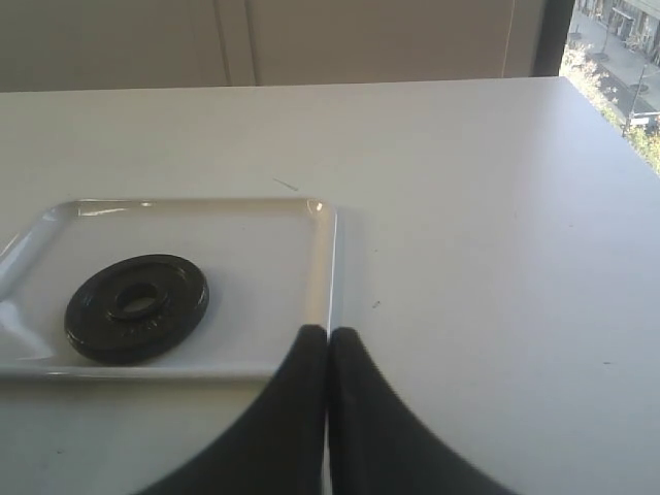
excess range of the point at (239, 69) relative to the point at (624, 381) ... 64.6cm
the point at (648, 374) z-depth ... 30.8cm
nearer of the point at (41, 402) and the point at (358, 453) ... the point at (358, 453)
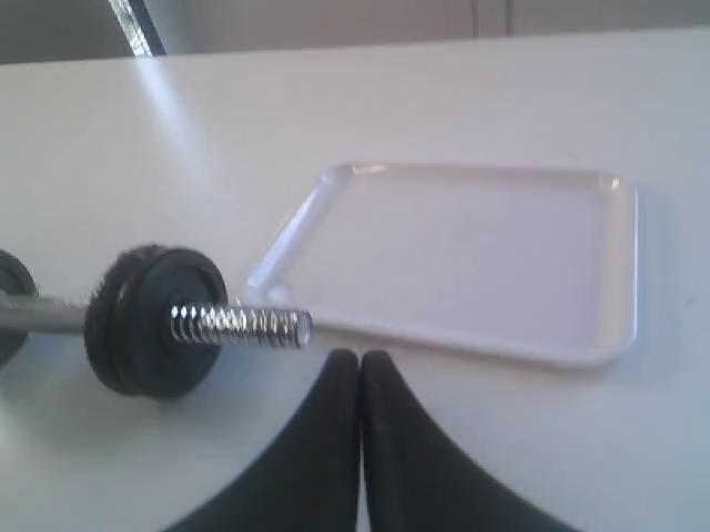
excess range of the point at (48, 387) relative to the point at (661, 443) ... 9.7cm
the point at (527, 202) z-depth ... 46.1cm
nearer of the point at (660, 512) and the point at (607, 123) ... the point at (660, 512)
